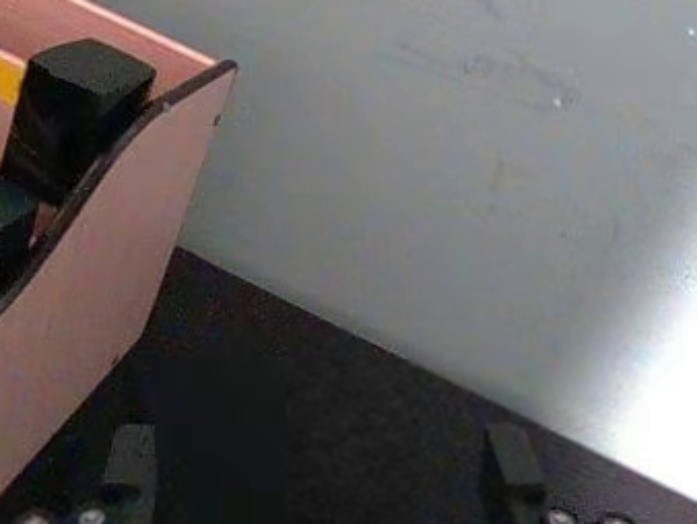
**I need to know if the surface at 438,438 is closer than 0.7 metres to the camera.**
yes

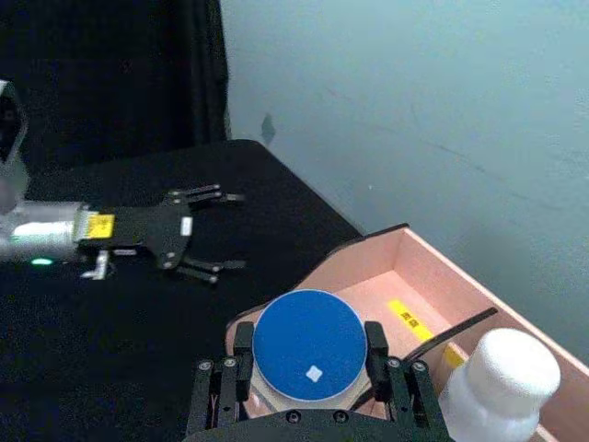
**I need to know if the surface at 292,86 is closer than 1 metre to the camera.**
yes

